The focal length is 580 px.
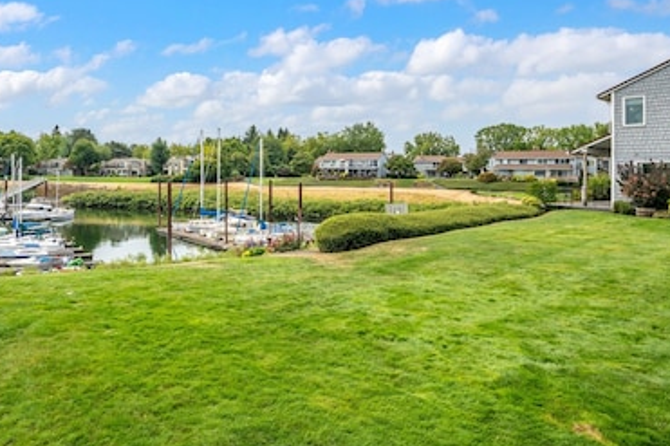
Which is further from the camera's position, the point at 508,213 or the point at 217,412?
the point at 508,213

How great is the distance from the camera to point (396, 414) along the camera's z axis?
5.25m

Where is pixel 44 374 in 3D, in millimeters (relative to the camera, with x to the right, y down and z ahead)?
(-2765, 1437, 5454)

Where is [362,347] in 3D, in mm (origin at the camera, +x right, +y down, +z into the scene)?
(290, 1408, 6815)

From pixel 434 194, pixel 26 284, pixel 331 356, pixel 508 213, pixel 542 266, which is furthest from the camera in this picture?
pixel 434 194

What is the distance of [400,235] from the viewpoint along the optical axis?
16.3 meters

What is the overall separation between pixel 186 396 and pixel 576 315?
5853 mm

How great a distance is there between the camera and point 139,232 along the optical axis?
162ft

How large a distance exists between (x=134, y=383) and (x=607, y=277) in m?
8.94

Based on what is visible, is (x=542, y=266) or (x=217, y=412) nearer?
(x=217, y=412)

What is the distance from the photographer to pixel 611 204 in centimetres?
2475

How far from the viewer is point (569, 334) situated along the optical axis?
776cm

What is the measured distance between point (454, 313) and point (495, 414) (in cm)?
309

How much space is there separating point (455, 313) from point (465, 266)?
369 cm

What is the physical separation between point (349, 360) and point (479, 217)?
15215 mm

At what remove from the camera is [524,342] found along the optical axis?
7342 millimetres

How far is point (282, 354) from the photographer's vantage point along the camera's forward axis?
6393 mm

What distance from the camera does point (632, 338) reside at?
25.4 feet

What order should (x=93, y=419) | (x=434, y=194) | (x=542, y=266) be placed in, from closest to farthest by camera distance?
(x=93, y=419), (x=542, y=266), (x=434, y=194)

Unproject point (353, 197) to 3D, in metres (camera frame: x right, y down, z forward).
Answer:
(1.61, -2.47, 55.90)

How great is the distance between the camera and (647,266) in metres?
12.2

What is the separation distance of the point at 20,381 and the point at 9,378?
145 millimetres

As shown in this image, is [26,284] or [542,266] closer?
[26,284]
